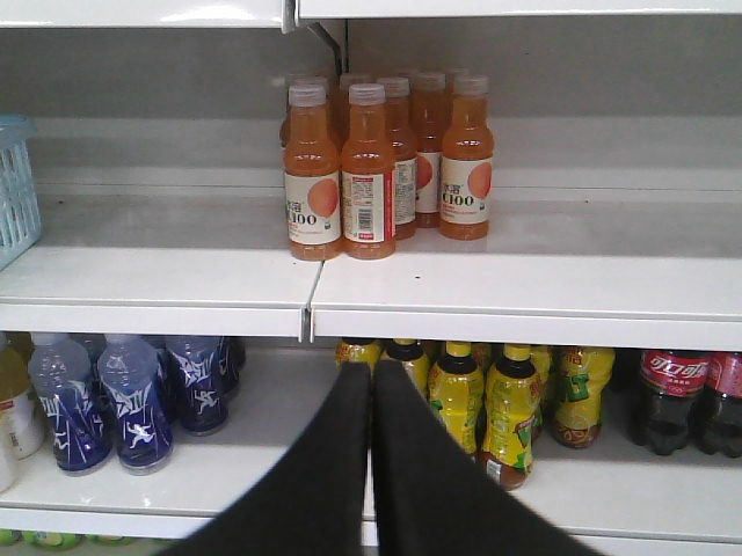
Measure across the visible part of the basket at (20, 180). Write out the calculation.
Real size ≈ 16.2 cm
Edges: (20, 116), (20, 254)
Apparent size = 254 - 116 = 138 px
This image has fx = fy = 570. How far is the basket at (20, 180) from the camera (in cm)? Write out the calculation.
Depth = focal length · real size / apparent size = 570 · 16.2 / 138 = 66.9 cm
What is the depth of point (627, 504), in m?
0.710
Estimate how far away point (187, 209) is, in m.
0.840
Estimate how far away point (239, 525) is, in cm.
6.3
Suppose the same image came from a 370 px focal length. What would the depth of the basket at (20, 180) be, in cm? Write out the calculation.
Depth = focal length · real size / apparent size = 370 · 16.2 / 138 = 43.4 cm
